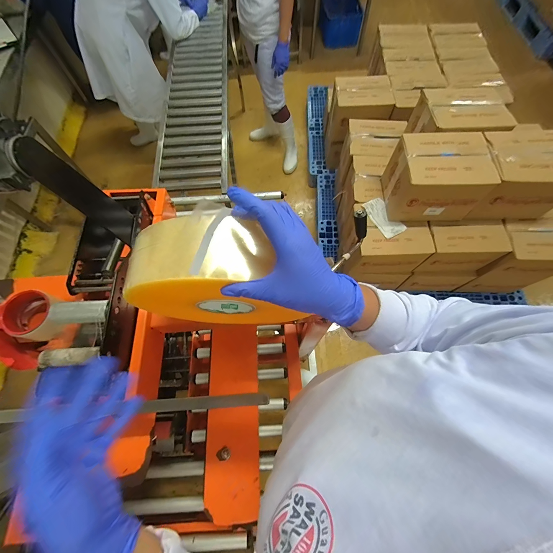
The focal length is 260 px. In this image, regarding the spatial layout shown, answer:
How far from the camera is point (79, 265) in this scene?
19.71 inches

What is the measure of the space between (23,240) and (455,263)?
2654 millimetres

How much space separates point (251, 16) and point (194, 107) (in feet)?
2.219

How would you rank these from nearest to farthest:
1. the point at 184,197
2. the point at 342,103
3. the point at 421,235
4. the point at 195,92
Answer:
the point at 184,197 → the point at 421,235 → the point at 195,92 → the point at 342,103

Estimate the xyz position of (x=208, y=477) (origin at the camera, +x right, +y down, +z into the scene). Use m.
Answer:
(-0.158, 0.472, 0.610)

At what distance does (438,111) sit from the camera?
1.070m

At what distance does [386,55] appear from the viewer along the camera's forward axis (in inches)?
63.86

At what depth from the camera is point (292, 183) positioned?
2146 millimetres

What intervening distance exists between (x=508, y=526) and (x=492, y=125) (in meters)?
1.383

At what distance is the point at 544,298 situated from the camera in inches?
67.77

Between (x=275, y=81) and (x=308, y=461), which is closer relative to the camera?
(x=308, y=461)

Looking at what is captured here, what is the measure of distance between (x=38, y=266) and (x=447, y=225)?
8.475ft

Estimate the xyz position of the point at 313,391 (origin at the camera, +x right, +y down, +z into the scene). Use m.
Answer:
(0.051, 0.157, 0.355)

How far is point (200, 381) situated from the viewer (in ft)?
2.532

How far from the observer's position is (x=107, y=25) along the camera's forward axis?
1247 millimetres

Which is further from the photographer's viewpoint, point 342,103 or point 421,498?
point 342,103

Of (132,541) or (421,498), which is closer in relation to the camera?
(421,498)

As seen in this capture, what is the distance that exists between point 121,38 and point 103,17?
9.3cm

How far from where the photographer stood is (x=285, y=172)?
2.145 meters

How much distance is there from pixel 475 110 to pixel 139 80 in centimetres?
168.1

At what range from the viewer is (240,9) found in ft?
4.743

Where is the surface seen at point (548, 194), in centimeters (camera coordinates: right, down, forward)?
(102.3, -30.9, 97.8)

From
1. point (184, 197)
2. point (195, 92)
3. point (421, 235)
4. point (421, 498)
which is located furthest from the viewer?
point (195, 92)
